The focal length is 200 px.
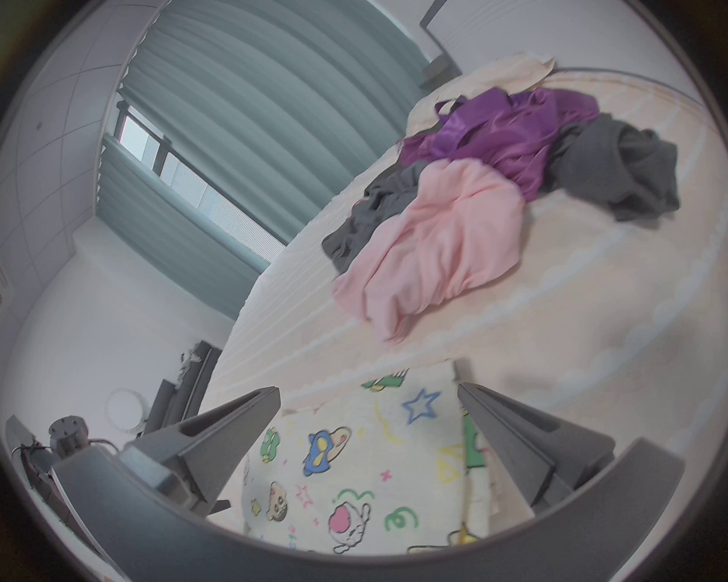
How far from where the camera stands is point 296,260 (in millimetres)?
791

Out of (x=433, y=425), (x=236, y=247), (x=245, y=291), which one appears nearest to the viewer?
(x=433, y=425)

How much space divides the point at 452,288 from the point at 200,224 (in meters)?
2.190

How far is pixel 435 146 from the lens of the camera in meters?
0.213

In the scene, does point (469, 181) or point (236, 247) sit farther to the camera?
point (236, 247)

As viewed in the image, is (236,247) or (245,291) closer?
(236,247)

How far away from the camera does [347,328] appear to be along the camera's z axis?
27.4 cm

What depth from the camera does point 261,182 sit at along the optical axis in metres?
1.305

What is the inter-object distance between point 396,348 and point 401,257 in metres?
0.093

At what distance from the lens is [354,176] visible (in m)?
1.303

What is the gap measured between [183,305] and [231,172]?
6.026ft

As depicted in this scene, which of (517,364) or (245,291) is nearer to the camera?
(517,364)

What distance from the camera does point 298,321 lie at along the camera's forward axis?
412 millimetres

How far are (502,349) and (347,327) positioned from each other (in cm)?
19.7

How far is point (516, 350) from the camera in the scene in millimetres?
117

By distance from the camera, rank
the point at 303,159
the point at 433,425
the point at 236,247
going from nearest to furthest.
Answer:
the point at 433,425
the point at 303,159
the point at 236,247

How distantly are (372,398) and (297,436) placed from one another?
0.326 ft

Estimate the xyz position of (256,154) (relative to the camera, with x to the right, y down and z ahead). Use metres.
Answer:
(-0.782, -1.011, 1.149)

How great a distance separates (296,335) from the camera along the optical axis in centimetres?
37.9

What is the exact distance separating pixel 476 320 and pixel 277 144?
1.597 meters

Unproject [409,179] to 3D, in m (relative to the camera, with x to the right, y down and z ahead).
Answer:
(0.059, -0.144, 0.228)

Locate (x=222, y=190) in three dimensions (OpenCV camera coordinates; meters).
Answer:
(-1.232, -0.885, 1.374)

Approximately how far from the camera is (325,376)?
24.6 centimetres
